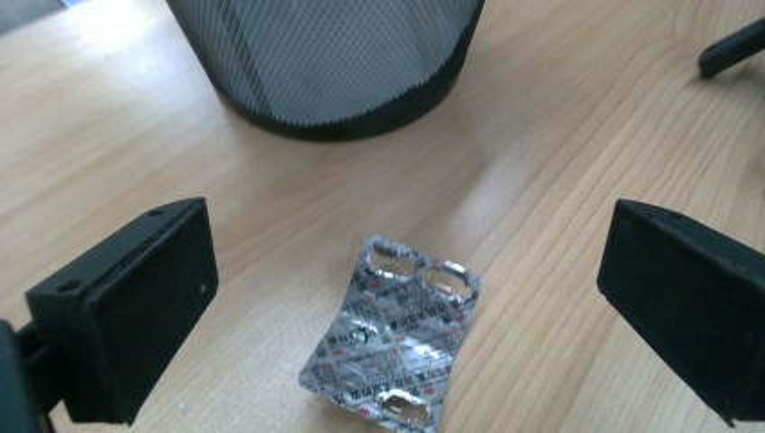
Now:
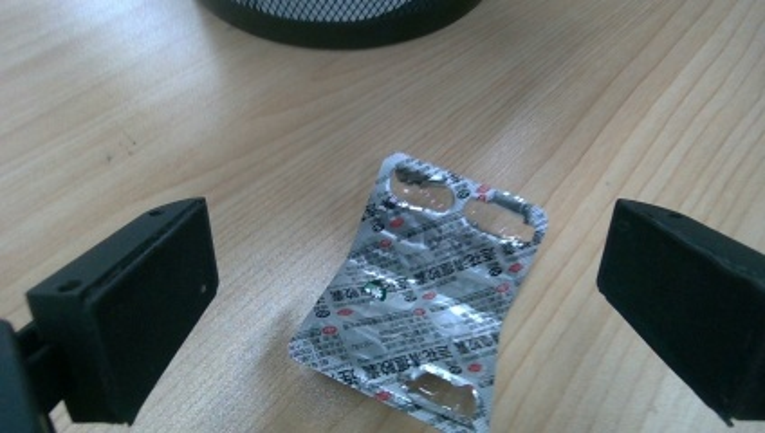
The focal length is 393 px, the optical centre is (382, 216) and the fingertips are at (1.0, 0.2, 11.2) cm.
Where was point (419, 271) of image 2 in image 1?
[392, 320]
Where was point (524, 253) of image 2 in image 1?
[465, 307]
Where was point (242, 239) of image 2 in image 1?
[263, 296]
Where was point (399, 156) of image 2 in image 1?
[376, 237]
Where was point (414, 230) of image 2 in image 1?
[388, 290]
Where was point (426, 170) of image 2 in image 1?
[394, 248]
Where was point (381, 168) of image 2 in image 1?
[363, 245]
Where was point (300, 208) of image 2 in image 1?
[305, 272]
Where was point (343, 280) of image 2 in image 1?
[337, 328]
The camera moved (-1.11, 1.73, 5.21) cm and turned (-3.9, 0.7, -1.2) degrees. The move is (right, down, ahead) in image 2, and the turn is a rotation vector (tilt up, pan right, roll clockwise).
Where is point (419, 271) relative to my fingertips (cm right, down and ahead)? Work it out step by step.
Match in image 1: (392, 320)
Lens distortion: small
Corrected for the turn = (392, 320) rotated by (3.9, -0.7, 1.2) degrees = (385, 292)
Disparity in x = 385 - 419 = -34 px
Pixels from centre = 385 - 382 = 3 px
Depth = (focal length * move right - pixels from centre * move ahead) / disparity = (393 * (-1.11) - 3 * 5.21) / (-34) = (-436.23 - 15.63) / (-34) = -451.86 / (-34) = 13.3 cm
Right of the camera = (x - centre x) * depth / focal length = (419 - 382) * 13.3 / 393 = 1.3 cm
Down from the camera = (y - centre y) * depth / focal length = (271 - 216) * 13.3 / 393 = 1.9 cm
From the fingertips = (right, down, depth) - fingertips = (1.3, 1.9, 13.3) - (1.0, 0.2, 11.2) = (0.3, 1.7, 2.1) cm
Between the fingers? no
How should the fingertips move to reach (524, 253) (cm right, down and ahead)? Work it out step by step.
Match in image 1: (465, 307)
Lens distortion: small
Corrected for the turn = (465, 307) rotated by (3.9, -0.7, 1.2) degrees = (457, 281)
Disparity in x = 457 - 524 = -67 px
Pixels from centre = 457 - 382 = 75 px
Depth = (focal length * move right - pixels from centre * move ahead) / disparity = (393 * (-1.11) - 75 * 5.21) / (-67) = (-436.23 - 390.75) / (-67) = -826.98 / (-67) = 12.3 cm
Right of the camera = (x - centre x) * depth / focal length = (524 - 382) * 12.3 / 393 = 4.4 cm
Down from the camera = (y - centre y) * depth / focal length = (253 - 216) * 12.3 / 393 = 1.2 cm
From the fingertips = (right, down, depth) - fingertips = (4.4, 1.2, 12.3) - (1.0, 0.2, 11.2) = (3.4, 1.0, 1.1) cm
Between the fingers? maybe
